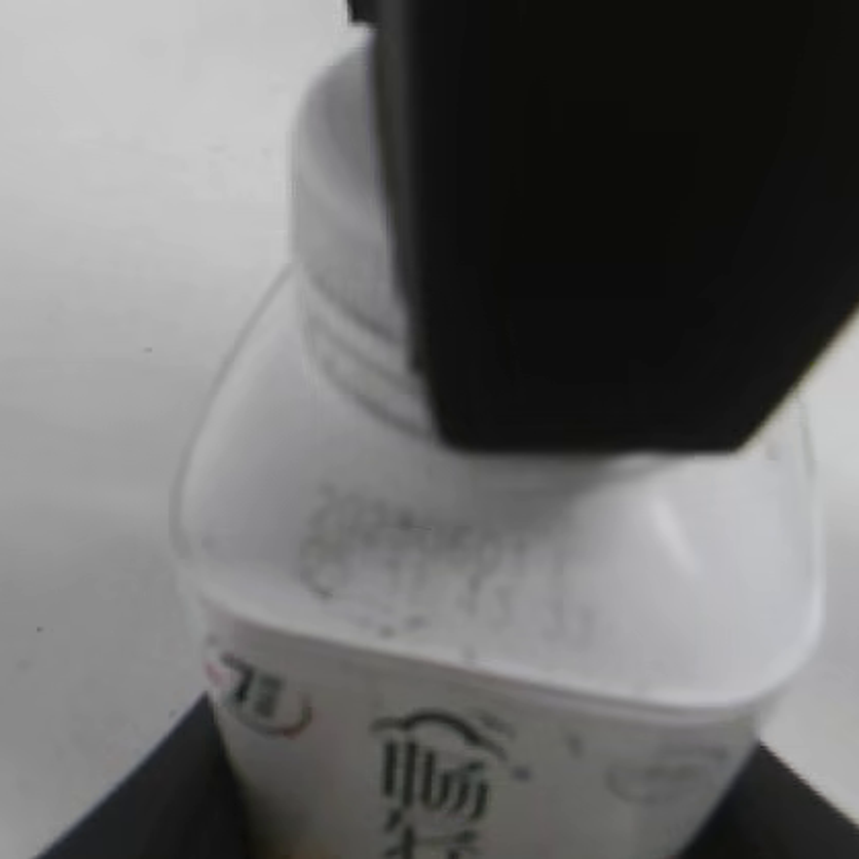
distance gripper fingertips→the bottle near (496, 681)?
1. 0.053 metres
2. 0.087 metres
1
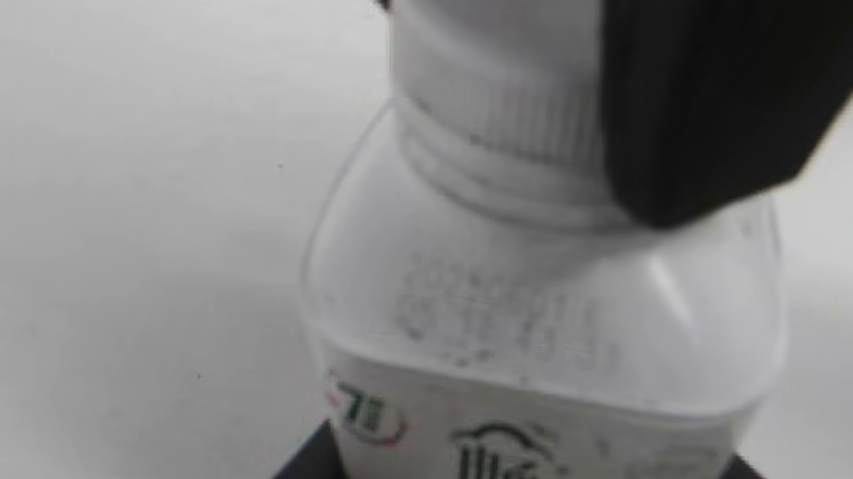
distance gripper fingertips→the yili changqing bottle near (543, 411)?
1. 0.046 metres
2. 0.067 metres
1
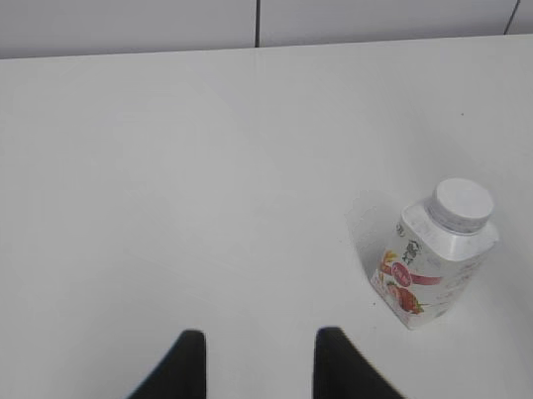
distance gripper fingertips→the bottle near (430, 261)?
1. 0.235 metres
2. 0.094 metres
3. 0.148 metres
1
